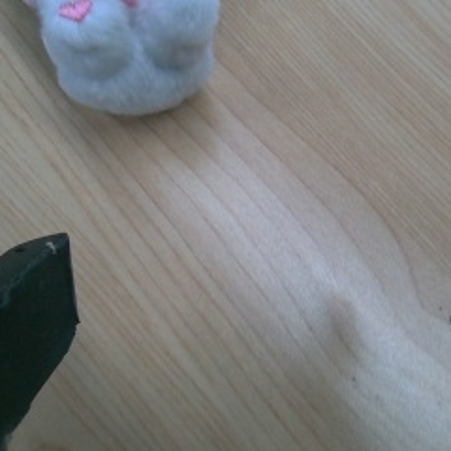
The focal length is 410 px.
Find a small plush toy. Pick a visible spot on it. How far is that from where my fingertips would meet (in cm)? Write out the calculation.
Where the fingertips would meet: pixel (258, 256), depth ≈ 11.2 cm
Small plush toy: pixel (128, 47), depth ≈ 11.8 cm
Forward = object depth − fingertip depth = 11.8 − 11.2 = 0.6 cm
Right of the fingertips ≈ -3.7 cm
Down from the fingertips ≈ -6.0 cm
Total distance = √(forward² + right² + down²) = √(0.6² + (-3.7)² + (-6.0)²) = 7.1 cm
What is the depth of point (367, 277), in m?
0.14
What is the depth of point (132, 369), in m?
0.13
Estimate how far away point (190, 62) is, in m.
0.13
